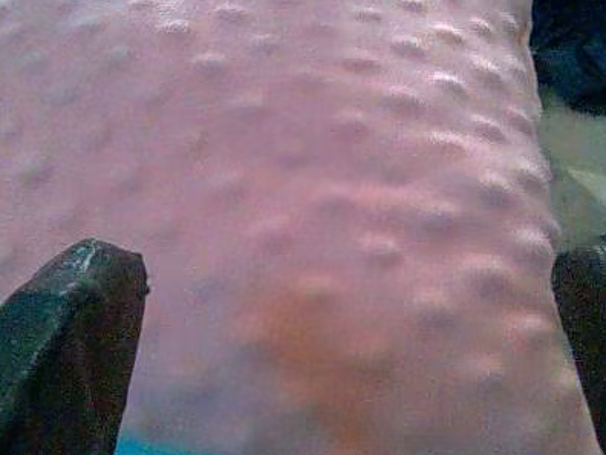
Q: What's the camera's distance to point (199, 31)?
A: Around 7.5in.
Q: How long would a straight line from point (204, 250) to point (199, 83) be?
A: Around 2.2in.
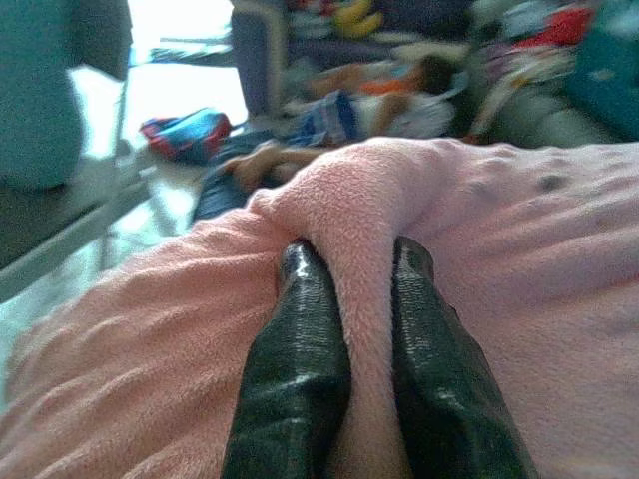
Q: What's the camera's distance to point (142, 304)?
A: Around 4.2in.
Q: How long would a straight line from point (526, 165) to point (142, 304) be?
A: Around 5.2in.
